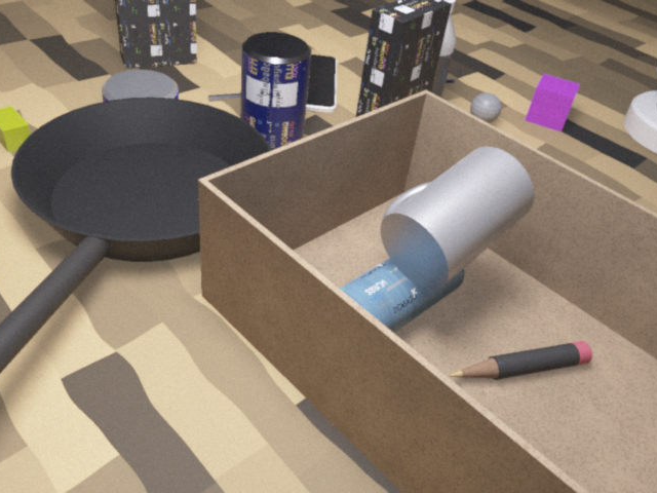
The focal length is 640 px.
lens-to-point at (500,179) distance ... 48.2 cm
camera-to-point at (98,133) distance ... 67.2 cm
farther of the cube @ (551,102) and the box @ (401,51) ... the cube
